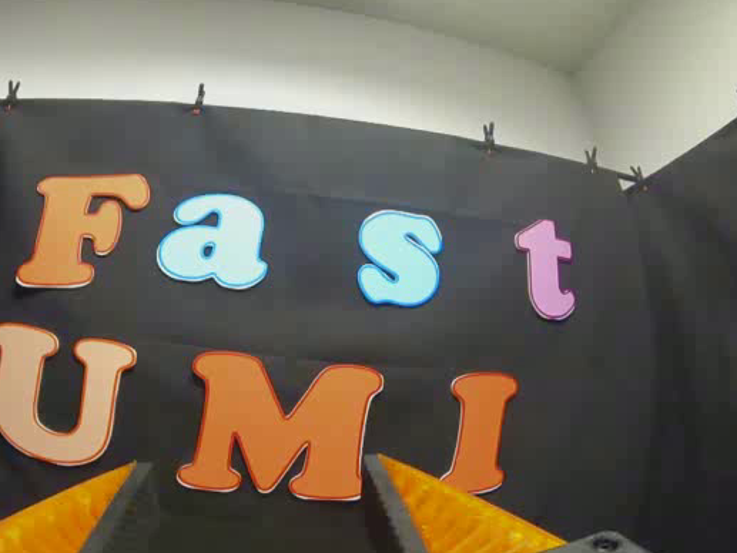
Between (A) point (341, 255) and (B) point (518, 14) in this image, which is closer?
(A) point (341, 255)

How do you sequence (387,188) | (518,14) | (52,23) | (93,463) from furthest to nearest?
(518,14)
(52,23)
(387,188)
(93,463)

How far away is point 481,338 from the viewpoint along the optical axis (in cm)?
87.9

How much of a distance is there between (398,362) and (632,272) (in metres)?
0.655

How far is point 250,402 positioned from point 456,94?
2052mm

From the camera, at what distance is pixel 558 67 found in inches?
99.22

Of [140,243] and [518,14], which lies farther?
[518,14]

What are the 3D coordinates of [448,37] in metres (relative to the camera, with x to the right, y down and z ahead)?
(0.551, -1.525, 2.292)

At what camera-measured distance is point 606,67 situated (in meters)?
2.132

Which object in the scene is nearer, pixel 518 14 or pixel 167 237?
pixel 167 237

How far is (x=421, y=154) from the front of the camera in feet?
3.384

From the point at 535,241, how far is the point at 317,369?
0.581 m

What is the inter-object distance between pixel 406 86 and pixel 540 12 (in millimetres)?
1040

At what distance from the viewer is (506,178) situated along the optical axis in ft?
3.456

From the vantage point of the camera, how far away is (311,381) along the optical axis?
0.781m

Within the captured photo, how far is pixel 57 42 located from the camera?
1625 millimetres

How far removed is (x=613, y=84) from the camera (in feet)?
6.900

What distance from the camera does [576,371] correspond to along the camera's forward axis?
890 mm

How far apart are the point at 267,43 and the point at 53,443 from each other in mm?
2155

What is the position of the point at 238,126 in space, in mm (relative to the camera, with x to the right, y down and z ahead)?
(-285, -393, 962)

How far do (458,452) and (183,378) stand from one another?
20.78 inches

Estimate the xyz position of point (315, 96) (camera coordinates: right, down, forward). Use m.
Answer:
(-0.209, -0.945, 1.957)

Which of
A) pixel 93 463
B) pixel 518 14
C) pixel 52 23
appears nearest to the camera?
pixel 93 463
